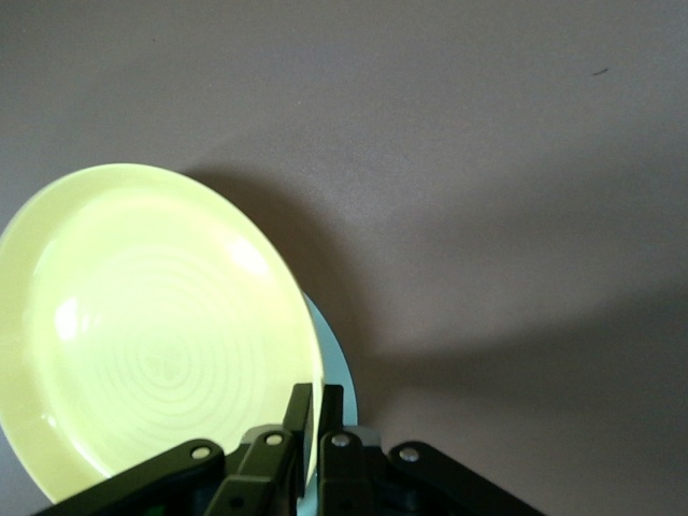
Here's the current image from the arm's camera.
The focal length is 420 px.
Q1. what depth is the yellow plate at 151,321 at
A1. 20.9 cm, roughly.

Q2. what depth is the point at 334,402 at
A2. 14.2 cm, roughly.

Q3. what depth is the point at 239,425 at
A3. 19.7 cm, roughly.

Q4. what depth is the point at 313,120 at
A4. 19.2 cm, roughly.

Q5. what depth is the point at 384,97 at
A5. 18.1 cm, roughly.

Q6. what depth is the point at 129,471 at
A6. 10.3 cm, roughly.

